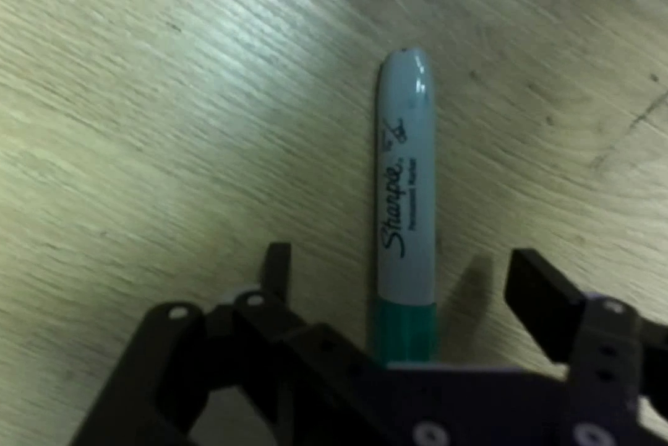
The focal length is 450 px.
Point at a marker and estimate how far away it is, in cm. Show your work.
Location: (406, 335)
Opposite edges: (376, 206), (435, 206)
Size in pixels = 435 − 376 = 59 px
Real size ≈ 2.1 cm
Depth = focal length × real size / size in pixels = 450 × 2.1 / 59 = 16.0 cm
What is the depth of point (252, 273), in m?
0.167
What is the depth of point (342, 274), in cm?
17.7
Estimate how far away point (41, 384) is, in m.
0.156
